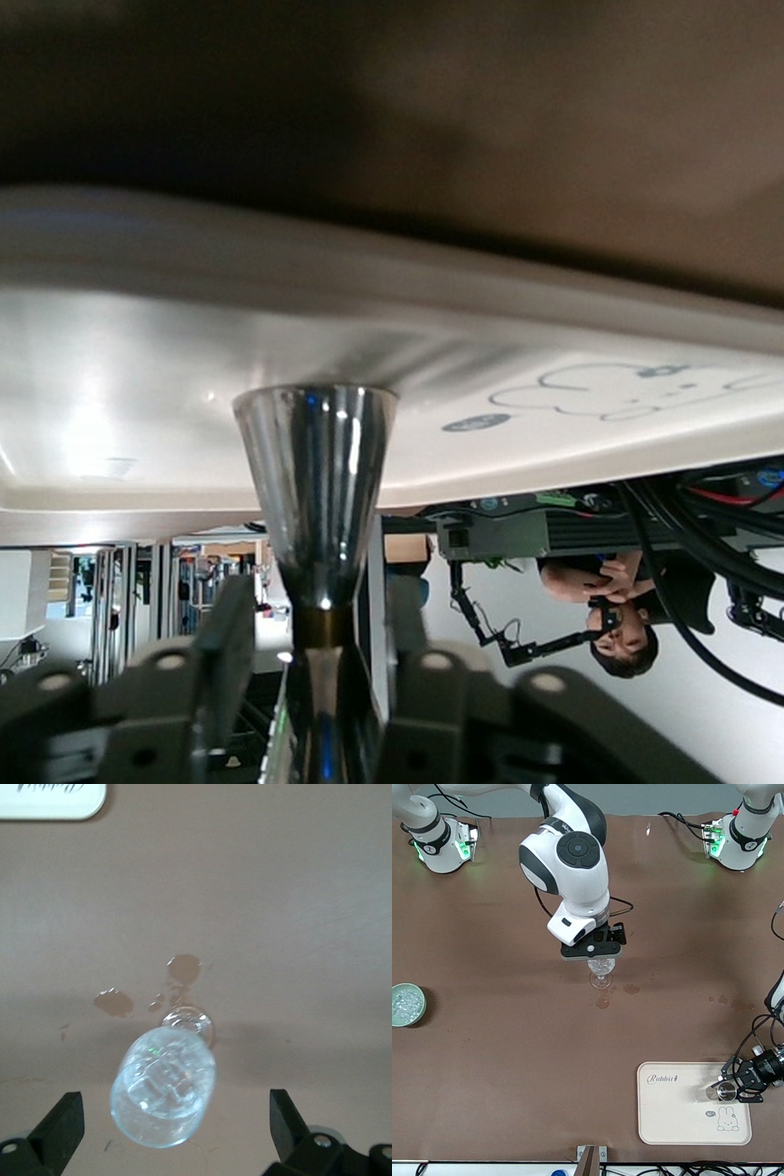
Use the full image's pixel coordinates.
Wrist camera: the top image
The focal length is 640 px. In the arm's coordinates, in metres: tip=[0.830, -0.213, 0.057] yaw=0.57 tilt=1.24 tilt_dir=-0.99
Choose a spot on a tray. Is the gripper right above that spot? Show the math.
Tray: pixel (74, 373)
Spot straight below the gripper: (309, 419)
Offset right in the picture ≈ -0.038 m
Offset up in the picture ≈ 0.063 m
Picture right, in the arm's axes = (cos(yaw), sin(yaw)) = (cos(0.57), sin(0.57)) = (0.842, 0.540)
Picture up, in the arm's axes = (-sin(yaw), cos(yaw)) = (-0.540, 0.842)
Move = offset right · picture right + offset up · picture up = -0.038 · (0.842, 0.540) + 0.063 · (-0.540, 0.842) = (-0.066, 0.033) m
New position = tip + move = (0.830, -0.213) + (-0.066, 0.033) = (0.764, -0.180) m
Distance to move = √((-0.066)² + 0.033²) = 0.074 m
Lined up (within 0.02 m)? 0.074 ≥ 0.02, so no
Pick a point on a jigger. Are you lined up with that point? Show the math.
Jigger: pixel (314, 472)
Spot straight below the gripper: (309, 419)
Offset right in the picture ≈ 0.004 m
Offset up in the picture ≈ 0.041 m, ignoring height (the point only appears below the landing spot because of the viewpoint)
Picture right, in the arm's axes = (cos(yaw), sin(yaw)) = (cos(0.57), sin(0.57)) = (0.842, 0.540)
Picture up, in the arm's axes = (-sin(yaw), cos(yaw)) = (-0.540, 0.842)
Move = offset right · picture right + offset up · picture up = 0.004 · (0.842, 0.540) + 0.041 · (-0.540, 0.842) = (-0.019, 0.037) m
New position = tip + move = (0.830, -0.213) + (-0.019, 0.037) = (0.811, -0.176) m
Distance to move = √((-0.019)² + 0.037²) = 0.042 m
Lined up (within 0.02 m)? 0.042 ≥ 0.02, so no
